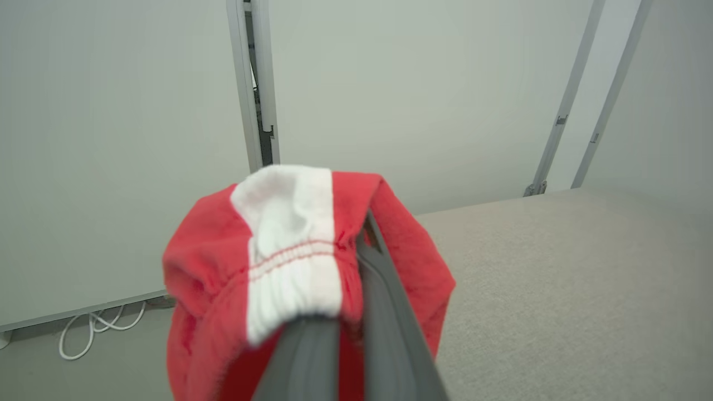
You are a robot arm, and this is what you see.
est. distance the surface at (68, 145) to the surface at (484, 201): 124.4 cm
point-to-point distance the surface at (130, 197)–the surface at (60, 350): 45.4 cm
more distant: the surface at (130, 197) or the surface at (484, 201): the surface at (484, 201)
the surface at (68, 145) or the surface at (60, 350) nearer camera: the surface at (68, 145)
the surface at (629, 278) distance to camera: 41.7 cm
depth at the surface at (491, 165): 101.0 cm
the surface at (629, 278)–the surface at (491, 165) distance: 64.9 cm
